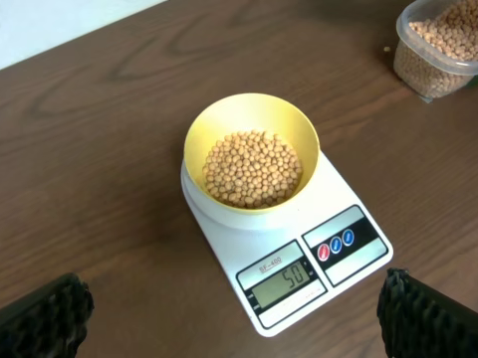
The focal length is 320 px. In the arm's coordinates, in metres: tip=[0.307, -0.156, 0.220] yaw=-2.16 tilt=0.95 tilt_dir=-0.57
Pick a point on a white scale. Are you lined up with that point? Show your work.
White scale: pixel (297, 253)
Spot straight below the gripper: (240, 334)
Error right in the picture ≈ 0.054 m
Error up in the picture ≈ 0.070 m
Picture right, in the arm's axes = (cos(yaw), sin(yaw)) = (cos(-2.16), sin(-2.16)) = (-0.556, -0.831)
Picture up, in the arm's axes = (-sin(yaw), cos(yaw)) = (0.831, -0.556)
Move = error right × picture right + error up × picture up = 0.054 × (-0.556, -0.831) + 0.070 × (0.831, -0.556) = (0.028, -0.084) m
New position = tip + move = (0.307, -0.156) + (0.028, -0.084) = (0.335, -0.240) m
Length of the move = √(0.028² + (-0.084)²) = 0.089 m
Lined up (within 0.02 m)? 0.089 ≥ 0.02, so no
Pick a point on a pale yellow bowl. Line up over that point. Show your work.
Pale yellow bowl: pixel (248, 110)
Spot straight below the gripper: (240, 334)
Error right in the picture ≈ 0.008 m
Error up in the picture ≈ 0.198 m
Picture right, in the arm's axes = (cos(yaw), sin(yaw)) = (cos(-2.16), sin(-2.16)) = (-0.556, -0.831)
Picture up, in the arm's axes = (-sin(yaw), cos(yaw)) = (0.831, -0.556)
Move = error right × picture right + error up × picture up = 0.008 × (-0.556, -0.831) + 0.198 × (0.831, -0.556) = (0.160, -0.117) m
New position = tip + move = (0.307, -0.156) + (0.160, -0.117) = (0.467, -0.273) m
Length of the move = √(0.160² + (-0.117)²) = 0.198 m
Already lined up (within 0.02 m)? 0.198 ≥ 0.02, so no
